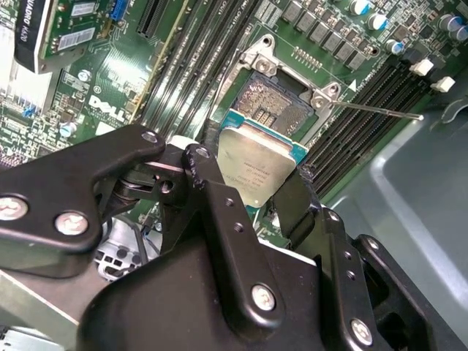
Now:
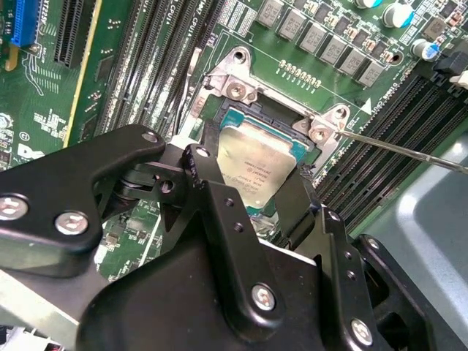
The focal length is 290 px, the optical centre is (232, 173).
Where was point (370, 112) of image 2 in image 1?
[355, 89]
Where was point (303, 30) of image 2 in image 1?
[312, 26]
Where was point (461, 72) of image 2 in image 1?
[415, 62]
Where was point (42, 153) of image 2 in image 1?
[108, 105]
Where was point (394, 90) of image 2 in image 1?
[372, 74]
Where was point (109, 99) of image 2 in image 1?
[168, 65]
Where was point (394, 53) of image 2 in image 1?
[373, 48]
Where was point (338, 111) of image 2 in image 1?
[333, 87]
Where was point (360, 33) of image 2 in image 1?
[351, 31]
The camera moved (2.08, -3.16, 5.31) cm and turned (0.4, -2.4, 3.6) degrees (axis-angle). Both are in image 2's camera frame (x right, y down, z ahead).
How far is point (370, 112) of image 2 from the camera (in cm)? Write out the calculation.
Match in image 1: (355, 89)
Lens distortion: small
With the camera's turn undone = (355, 89) rotated by (-0.4, 2.4, -3.6) degrees = (364, 82)
Shift in y = 82 − 112 = -30 px
Pixels from centre = 82 − 173 = -91 px
Depth = (focal length × move down − pixels from centre × move ahead) ÷ shift = (290 × (-3.16) − (-91) × 5.31) ÷ (-30) = (-916.4 − (-483.21)) ÷ (-30) = -433.19 ÷ (-30) = 14.4 cm
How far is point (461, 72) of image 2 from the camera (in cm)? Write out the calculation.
Match in image 1: (415, 62)
Lens distortion: small
With the camera's turn undone = (415, 62) rotated by (-0.4, 2.4, -3.6) degrees = (424, 49)
Shift in x = 424 − 461 = -37 px
Pixels from centre = 424 − 232 = 192 px
Depth = (focal length × move right − pixels from centre × move ahead) ÷ shift = (290 × 2.08 − 192 × 5.31) ÷ (-37) = (603.2 − 1019.52) ÷ (-37) = -416.32 ÷ (-37) = 11.3 cm
